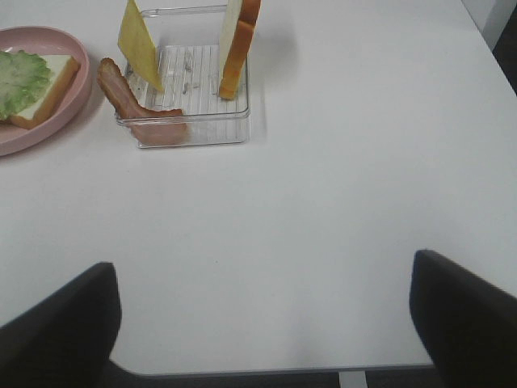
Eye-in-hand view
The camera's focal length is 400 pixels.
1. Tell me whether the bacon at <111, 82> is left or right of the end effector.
left
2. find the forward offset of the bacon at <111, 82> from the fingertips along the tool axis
11.7 inches
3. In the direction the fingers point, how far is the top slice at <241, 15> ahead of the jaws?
12.7 inches
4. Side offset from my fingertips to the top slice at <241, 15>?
0.4 inches left
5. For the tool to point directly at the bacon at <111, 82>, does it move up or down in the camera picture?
up
